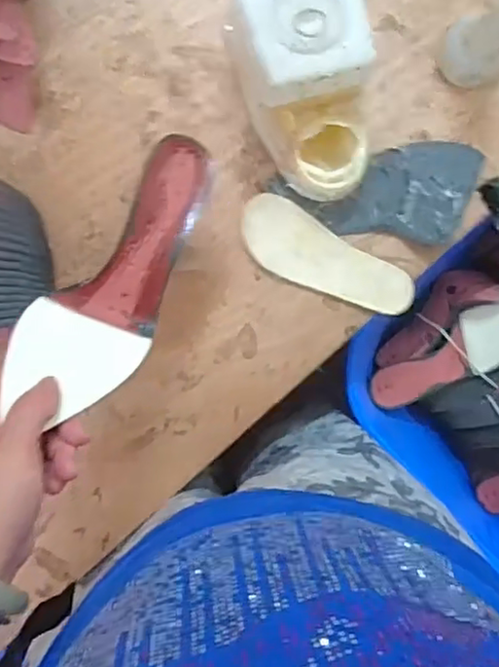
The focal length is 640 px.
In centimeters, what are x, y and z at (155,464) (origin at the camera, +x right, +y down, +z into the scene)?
(-8.8, 12.3, 65.0)

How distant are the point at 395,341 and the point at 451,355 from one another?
0.080m

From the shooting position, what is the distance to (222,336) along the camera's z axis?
641 millimetres

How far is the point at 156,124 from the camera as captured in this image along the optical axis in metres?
0.618

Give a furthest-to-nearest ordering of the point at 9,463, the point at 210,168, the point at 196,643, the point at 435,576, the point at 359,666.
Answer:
the point at 210,168 → the point at 9,463 → the point at 435,576 → the point at 196,643 → the point at 359,666

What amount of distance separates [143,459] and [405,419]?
14.67 inches

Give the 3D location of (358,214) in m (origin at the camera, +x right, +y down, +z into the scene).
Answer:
(0.113, -0.123, 0.636)

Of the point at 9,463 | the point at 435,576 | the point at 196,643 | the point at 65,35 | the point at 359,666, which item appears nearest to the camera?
the point at 359,666

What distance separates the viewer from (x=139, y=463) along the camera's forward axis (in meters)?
0.649

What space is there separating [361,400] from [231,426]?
196 millimetres

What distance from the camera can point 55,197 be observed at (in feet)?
2.098

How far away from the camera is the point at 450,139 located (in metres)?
0.625

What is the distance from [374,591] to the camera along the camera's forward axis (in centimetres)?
29.2

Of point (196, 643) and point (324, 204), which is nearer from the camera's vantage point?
point (196, 643)

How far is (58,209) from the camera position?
643mm

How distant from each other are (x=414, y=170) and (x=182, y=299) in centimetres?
26.4

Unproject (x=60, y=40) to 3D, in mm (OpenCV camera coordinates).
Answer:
(-182, -286, 614)

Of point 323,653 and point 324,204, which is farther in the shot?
point 324,204

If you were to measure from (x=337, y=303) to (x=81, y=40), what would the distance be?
1.180ft

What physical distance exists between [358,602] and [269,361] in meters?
0.370

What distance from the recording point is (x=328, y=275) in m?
0.631

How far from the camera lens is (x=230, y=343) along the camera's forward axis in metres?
0.641

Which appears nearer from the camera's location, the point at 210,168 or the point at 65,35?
the point at 210,168
